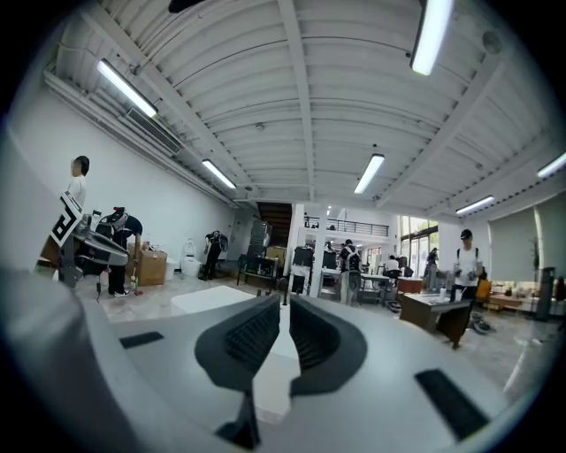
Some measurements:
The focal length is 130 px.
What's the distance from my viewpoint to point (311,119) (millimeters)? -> ~1446 millimeters
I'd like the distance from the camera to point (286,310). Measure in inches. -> ~46.0 inches
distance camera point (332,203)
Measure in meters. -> ~3.546 meters
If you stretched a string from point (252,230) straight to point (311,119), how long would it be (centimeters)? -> ~339.8 centimeters
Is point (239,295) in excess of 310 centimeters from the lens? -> no
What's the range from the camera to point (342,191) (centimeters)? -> ~324.2 centimeters
